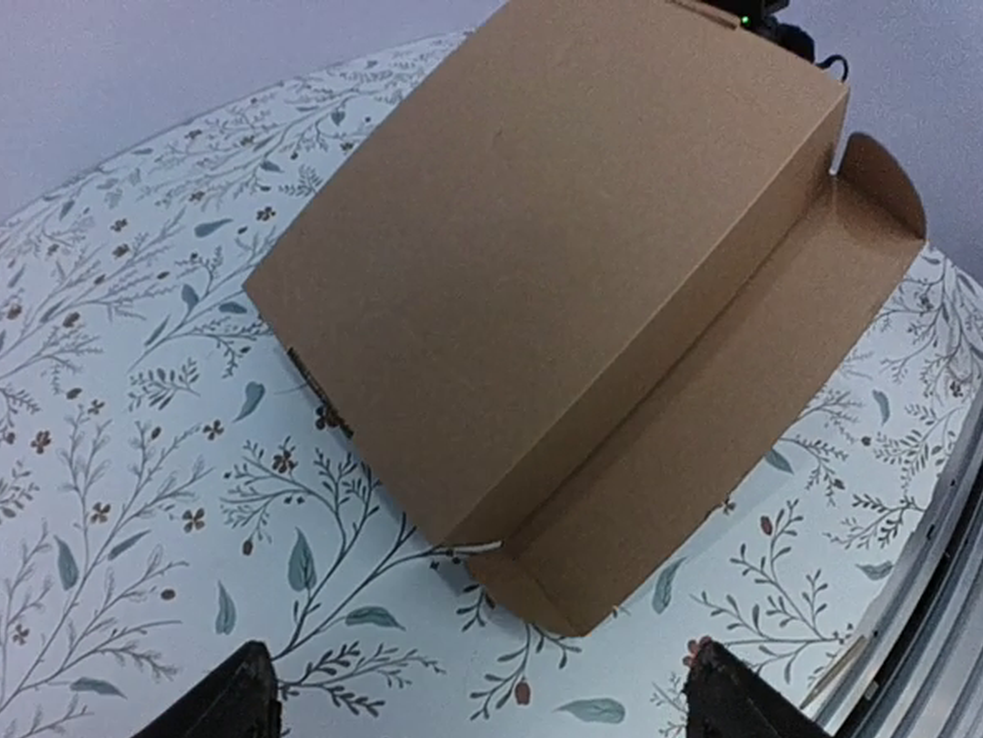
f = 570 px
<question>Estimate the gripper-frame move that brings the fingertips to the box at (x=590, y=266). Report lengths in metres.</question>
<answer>right 0.041 m, then up 0.042 m, then forward 0.147 m</answer>
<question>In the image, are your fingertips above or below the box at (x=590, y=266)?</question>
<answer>below</answer>
